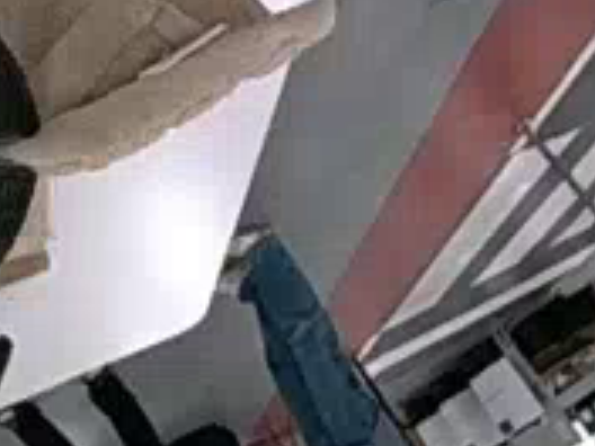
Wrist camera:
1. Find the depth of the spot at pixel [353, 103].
Approximately 249.7 centimetres
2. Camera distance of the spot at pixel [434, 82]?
Approximately 270.4 centimetres
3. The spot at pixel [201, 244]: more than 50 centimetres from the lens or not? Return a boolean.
True
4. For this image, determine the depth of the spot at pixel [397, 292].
Approximately 506.6 centimetres
